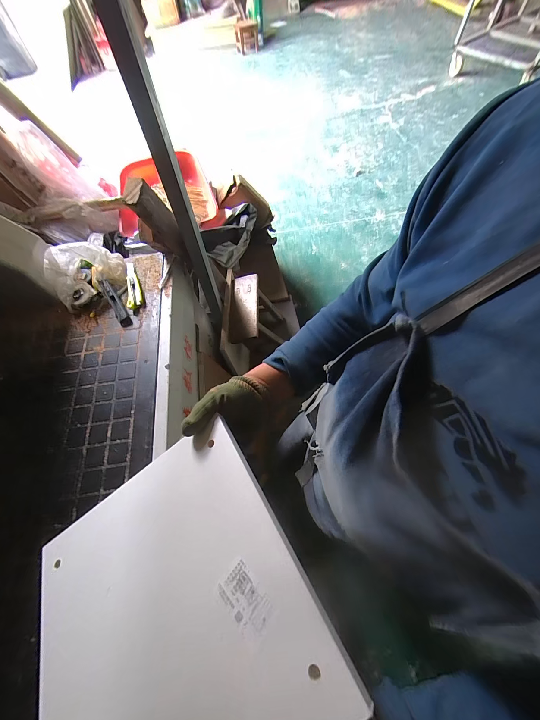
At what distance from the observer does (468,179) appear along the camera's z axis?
0.617 ft

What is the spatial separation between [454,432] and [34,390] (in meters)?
0.848

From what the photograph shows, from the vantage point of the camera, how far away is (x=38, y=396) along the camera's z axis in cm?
65.1

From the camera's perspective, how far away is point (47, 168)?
3.772 ft

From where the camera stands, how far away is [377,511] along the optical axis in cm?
26.1

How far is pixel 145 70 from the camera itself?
451 mm

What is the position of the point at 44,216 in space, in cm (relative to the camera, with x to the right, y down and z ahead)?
(-93.0, -59.3, 110.6)

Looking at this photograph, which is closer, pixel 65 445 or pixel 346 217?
pixel 65 445

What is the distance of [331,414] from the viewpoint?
338mm

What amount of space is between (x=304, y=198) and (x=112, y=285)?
7.114ft

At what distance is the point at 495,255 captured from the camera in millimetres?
166

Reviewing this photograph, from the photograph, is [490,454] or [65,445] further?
[65,445]

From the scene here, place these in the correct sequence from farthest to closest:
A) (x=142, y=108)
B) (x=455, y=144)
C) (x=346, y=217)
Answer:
1. (x=346, y=217)
2. (x=142, y=108)
3. (x=455, y=144)

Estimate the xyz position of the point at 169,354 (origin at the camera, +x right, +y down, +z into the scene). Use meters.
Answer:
(-0.264, -0.015, 0.707)

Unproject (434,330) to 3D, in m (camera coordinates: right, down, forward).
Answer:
(0.119, -0.021, 0.194)

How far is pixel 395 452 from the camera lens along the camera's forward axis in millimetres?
195

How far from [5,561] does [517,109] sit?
0.920 m

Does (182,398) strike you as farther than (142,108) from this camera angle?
Yes

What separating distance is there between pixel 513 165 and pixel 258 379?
1.083ft

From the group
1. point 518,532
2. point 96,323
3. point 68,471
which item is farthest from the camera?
point 96,323

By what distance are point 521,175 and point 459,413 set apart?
15.1 cm

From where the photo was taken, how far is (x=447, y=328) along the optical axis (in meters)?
0.186

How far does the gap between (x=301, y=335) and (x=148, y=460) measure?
0.422 m
